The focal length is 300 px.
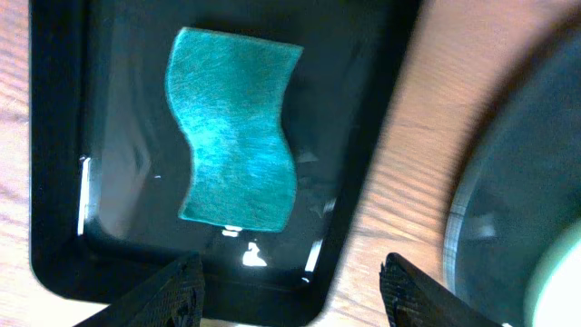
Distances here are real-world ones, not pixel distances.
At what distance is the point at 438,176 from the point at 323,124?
0.323 ft

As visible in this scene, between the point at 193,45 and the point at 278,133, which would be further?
the point at 278,133

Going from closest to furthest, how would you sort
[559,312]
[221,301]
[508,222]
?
[221,301]
[508,222]
[559,312]

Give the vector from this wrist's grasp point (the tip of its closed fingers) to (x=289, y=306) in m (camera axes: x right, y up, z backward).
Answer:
(-0.002, -0.072, -0.123)

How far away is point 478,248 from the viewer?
23.7cm

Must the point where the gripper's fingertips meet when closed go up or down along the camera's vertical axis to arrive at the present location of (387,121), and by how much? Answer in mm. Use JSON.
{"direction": "up", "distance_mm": 58}

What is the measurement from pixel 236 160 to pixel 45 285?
0.14 metres

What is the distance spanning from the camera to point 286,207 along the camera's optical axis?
0.619 ft

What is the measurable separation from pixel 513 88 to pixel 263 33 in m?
0.18

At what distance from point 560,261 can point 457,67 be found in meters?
0.19

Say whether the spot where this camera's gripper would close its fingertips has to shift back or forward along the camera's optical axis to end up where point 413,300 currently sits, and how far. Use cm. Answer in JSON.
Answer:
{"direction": "back", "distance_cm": 2.2}

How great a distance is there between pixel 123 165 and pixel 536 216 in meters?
0.31

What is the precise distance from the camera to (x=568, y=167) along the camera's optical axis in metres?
0.22

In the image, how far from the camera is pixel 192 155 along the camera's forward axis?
0.598 ft

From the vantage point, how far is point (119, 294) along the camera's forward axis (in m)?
0.19

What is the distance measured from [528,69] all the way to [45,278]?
1.139ft

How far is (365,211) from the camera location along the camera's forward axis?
22.6 centimetres

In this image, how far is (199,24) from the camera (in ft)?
0.58

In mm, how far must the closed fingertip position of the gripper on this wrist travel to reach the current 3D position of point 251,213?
94

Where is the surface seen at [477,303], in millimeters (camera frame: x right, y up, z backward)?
(159, -121, -253)

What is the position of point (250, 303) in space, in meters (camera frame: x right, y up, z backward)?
(-0.031, -0.101, -0.212)

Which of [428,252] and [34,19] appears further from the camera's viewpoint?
[428,252]

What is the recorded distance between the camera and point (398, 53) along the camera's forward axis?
0.558ft

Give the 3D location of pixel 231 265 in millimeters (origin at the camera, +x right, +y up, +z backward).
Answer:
(-47, -78, -227)

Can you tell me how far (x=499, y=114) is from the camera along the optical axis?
0.21m

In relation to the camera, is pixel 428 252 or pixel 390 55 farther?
pixel 428 252

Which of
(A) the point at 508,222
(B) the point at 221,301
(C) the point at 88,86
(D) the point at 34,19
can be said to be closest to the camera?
(D) the point at 34,19
